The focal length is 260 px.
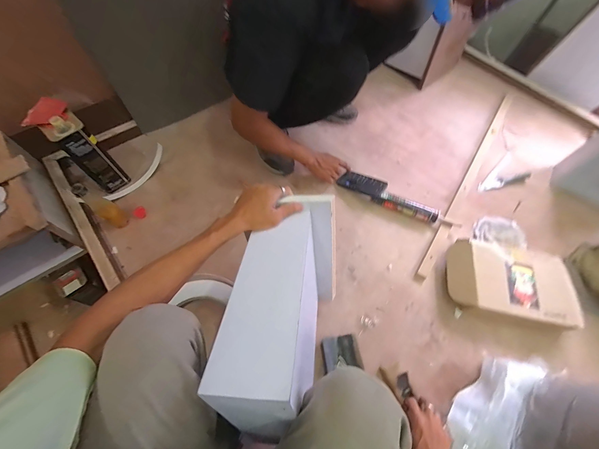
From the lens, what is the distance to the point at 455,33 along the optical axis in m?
1.057

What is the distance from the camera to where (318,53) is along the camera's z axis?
632 mm

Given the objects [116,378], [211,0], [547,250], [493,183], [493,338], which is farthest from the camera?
[211,0]

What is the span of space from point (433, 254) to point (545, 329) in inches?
13.06

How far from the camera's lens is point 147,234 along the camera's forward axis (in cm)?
87.3

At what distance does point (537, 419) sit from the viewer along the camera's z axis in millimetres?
560

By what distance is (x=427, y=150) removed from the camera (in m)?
1.072

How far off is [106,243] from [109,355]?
2.256ft

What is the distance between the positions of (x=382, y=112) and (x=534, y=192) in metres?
0.664

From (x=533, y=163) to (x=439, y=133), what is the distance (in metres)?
0.394

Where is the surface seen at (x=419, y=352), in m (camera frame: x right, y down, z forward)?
(0.331, 0.353, 0.714)

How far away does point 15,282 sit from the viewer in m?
0.810

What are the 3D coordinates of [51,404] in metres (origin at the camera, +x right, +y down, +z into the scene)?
(-0.225, 0.164, 0.236)

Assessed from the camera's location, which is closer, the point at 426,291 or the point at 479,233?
the point at 426,291

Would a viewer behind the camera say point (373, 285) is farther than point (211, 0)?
No

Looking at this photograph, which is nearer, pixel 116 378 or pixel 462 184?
pixel 116 378

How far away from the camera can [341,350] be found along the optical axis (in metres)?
0.692

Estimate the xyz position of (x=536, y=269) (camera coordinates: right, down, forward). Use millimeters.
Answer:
(712, 136, 781)

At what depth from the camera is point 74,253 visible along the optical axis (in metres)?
0.872

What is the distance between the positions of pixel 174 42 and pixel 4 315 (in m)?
1.330

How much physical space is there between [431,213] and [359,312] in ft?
1.365

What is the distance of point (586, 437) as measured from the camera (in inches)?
18.46

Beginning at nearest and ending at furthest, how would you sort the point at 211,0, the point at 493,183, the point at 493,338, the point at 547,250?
1. the point at 493,338
2. the point at 547,250
3. the point at 493,183
4. the point at 211,0
